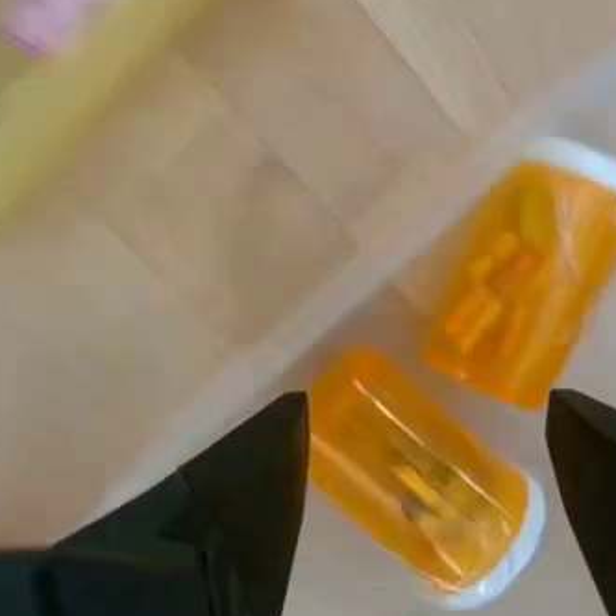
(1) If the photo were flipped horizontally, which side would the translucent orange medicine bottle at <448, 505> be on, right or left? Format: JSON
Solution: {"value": "left"}
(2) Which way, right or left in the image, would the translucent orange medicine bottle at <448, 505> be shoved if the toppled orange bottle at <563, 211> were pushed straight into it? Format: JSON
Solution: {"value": "left"}
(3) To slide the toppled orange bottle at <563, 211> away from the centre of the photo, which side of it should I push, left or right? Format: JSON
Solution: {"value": "left"}
